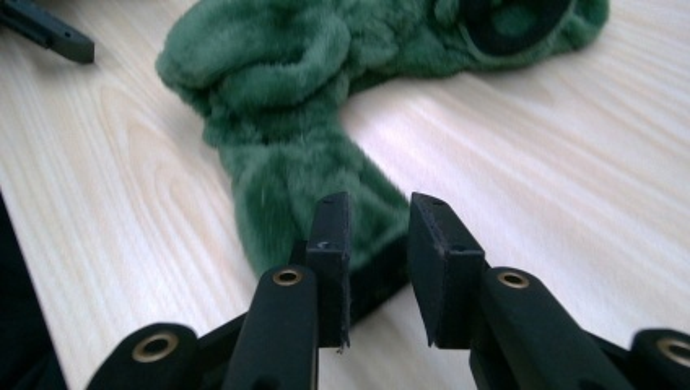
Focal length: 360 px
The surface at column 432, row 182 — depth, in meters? 0.159 m
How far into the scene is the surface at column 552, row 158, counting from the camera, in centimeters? 16.0 cm
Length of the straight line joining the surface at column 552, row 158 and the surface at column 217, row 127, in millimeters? 153 mm
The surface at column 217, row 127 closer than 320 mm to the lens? yes
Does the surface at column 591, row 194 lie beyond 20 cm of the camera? no
